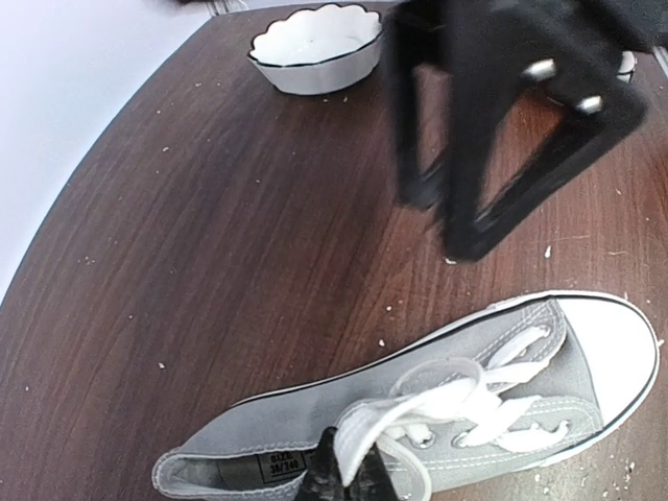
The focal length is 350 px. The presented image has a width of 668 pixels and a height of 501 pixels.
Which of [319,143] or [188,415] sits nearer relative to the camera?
[188,415]

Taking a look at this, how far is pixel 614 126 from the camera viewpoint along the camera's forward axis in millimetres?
77

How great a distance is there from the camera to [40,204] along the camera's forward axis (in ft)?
1.100

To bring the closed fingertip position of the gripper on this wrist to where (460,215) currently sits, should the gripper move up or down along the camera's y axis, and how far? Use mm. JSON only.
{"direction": "up", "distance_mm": 67}

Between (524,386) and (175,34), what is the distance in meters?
0.662

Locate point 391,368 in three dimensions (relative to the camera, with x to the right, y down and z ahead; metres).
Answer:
(0.023, 0.051, 0.162)

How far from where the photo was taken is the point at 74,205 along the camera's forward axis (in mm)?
320

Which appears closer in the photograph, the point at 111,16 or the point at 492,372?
the point at 492,372

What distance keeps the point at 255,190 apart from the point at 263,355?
132mm

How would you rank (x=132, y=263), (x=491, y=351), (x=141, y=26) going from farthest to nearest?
(x=141, y=26) > (x=132, y=263) > (x=491, y=351)

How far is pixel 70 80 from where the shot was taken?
1.077ft

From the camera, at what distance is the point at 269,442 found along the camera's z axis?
0.455ft

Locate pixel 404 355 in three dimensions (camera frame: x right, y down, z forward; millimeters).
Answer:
(30, 46, 167)

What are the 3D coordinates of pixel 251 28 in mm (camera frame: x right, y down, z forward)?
(-136, -344, 430)

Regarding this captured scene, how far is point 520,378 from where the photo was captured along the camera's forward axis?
12.9 centimetres

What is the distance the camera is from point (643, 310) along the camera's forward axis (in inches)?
6.84

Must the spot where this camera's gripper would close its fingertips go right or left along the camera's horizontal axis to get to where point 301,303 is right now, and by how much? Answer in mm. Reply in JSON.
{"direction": "left", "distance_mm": 28}

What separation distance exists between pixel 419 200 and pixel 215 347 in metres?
0.159

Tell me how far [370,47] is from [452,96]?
0.256 metres

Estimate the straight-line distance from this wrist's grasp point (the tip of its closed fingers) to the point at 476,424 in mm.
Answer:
56

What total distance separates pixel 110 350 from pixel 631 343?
341 millimetres

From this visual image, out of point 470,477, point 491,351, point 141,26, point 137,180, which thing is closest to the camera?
point 470,477

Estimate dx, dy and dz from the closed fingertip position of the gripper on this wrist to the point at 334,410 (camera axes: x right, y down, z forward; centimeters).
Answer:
(-0.5, 1.4, 5.5)

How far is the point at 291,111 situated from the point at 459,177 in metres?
0.262

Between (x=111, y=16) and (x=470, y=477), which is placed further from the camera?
(x=111, y=16)

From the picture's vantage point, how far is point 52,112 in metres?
0.320

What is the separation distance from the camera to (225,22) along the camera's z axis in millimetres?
467
